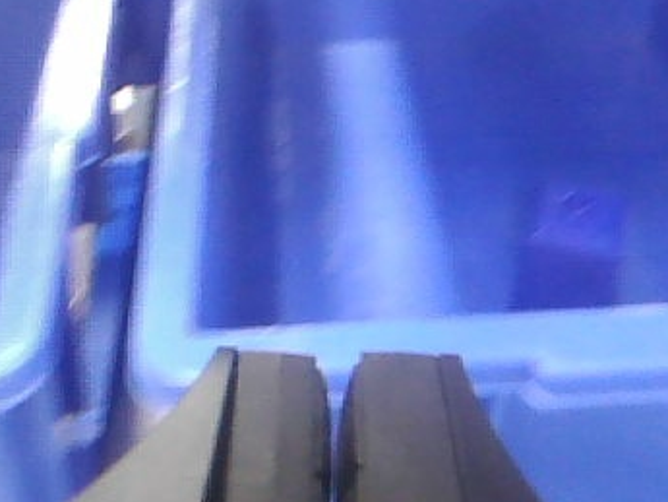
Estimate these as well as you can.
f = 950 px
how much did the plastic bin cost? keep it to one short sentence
i can't tell what it cost from a photo.

In this image, which is closer: the point near (579, 235) or pixel (151, 328)?
Pixel (151, 328)

How much farther off is the large blue bin near (546, 353) than pixel (359, 404) (metres)?
Around 0.175 m

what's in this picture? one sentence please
it's a blurry close-up of a gripper with two dark grey fingers above blue plastic bins, with a dark blue block-like thing visible inside one of them.

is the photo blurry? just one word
yes

